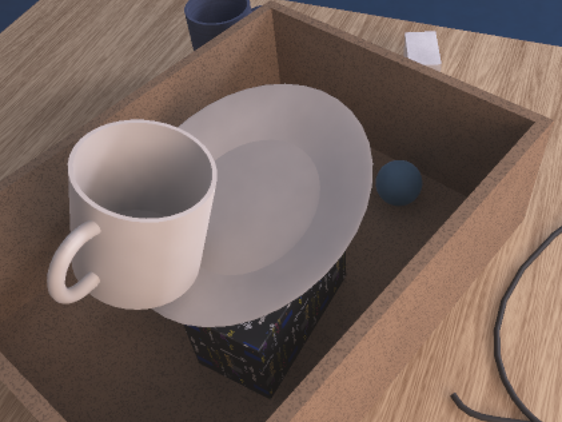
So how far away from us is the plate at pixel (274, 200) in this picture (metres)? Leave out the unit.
0.48
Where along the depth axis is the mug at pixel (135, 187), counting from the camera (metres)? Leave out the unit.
0.48
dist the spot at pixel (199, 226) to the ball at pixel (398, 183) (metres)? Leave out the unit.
0.23
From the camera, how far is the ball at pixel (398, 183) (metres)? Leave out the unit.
0.57
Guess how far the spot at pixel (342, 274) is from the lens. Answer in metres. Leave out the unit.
0.54
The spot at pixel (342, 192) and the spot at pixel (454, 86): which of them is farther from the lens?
spot at pixel (454, 86)
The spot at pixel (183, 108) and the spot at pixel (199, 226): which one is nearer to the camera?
spot at pixel (199, 226)
